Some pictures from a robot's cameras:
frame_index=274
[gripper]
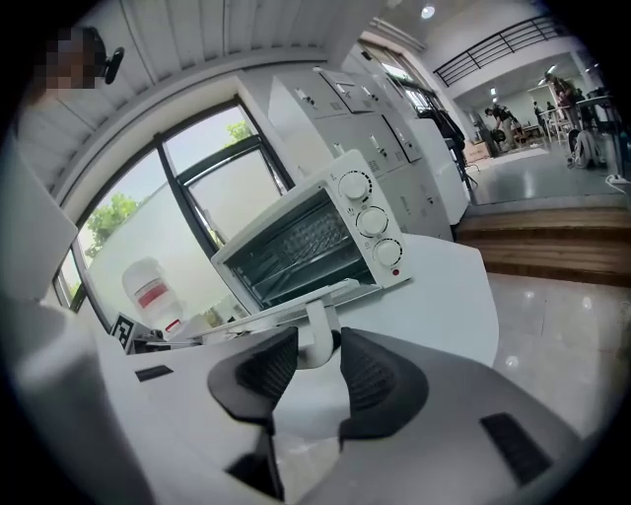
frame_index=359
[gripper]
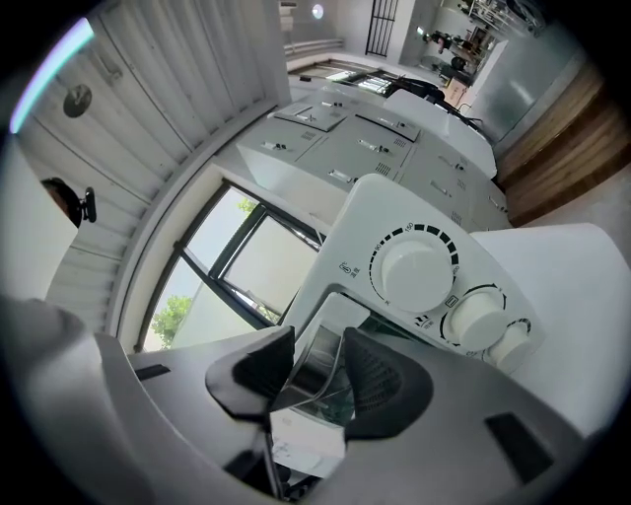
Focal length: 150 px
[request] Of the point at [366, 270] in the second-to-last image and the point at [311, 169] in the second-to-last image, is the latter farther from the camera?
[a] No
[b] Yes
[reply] b
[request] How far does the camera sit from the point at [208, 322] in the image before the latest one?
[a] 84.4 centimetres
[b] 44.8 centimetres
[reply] a
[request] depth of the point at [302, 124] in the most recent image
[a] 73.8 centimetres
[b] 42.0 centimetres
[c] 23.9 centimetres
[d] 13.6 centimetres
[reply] a
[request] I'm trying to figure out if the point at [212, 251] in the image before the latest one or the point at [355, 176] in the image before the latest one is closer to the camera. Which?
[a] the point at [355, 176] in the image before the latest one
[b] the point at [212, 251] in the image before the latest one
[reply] a
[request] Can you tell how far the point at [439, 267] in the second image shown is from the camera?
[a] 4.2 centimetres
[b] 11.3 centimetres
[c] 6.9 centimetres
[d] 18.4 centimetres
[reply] c
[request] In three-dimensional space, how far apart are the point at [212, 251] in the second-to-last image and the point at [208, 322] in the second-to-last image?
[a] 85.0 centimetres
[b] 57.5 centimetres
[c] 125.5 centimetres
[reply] b
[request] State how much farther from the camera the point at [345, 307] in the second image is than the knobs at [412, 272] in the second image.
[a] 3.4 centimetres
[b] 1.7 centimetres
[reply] a
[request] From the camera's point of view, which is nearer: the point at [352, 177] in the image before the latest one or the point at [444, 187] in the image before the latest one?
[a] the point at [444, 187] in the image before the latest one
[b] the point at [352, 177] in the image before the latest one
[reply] b
